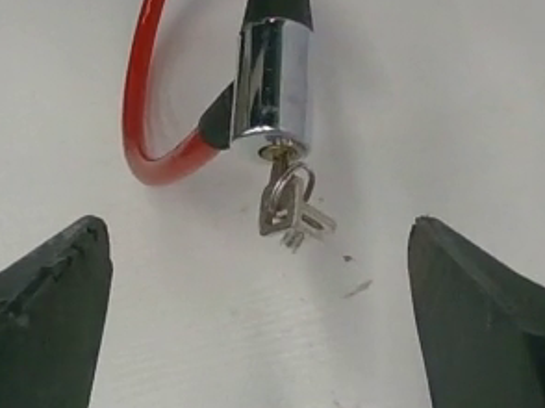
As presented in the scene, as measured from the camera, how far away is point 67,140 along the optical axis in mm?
415

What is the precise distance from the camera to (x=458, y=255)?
12.2cm

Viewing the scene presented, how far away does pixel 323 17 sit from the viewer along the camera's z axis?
16.75 inches

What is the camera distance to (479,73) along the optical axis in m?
0.391

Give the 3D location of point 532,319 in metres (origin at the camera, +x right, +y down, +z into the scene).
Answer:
(0.033, 0.015, 0.093)

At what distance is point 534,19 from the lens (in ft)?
1.316

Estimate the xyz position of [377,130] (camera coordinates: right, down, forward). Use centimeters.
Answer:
(5.6, -3.9, 38.5)

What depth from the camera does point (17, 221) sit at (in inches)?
15.58

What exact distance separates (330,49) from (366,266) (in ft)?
0.441

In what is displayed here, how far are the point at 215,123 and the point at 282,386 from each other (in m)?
0.143

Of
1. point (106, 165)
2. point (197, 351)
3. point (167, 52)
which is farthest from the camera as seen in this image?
point (167, 52)

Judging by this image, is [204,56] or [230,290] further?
[204,56]

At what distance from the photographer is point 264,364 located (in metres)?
0.341

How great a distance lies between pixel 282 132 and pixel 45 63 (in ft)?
0.933

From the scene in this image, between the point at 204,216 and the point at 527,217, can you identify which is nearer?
the point at 527,217

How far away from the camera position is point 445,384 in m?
0.128

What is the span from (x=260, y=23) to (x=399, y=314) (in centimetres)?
17.3

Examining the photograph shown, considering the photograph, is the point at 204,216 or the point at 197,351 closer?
the point at 197,351

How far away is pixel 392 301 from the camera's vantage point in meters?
0.344

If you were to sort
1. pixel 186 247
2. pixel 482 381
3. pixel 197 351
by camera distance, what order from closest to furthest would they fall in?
pixel 482 381, pixel 197 351, pixel 186 247

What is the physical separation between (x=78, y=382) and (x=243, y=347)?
0.220m

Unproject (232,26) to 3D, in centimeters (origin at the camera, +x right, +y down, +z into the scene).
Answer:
(-2.4, -10.8, 43.3)

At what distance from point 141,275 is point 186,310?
31 millimetres
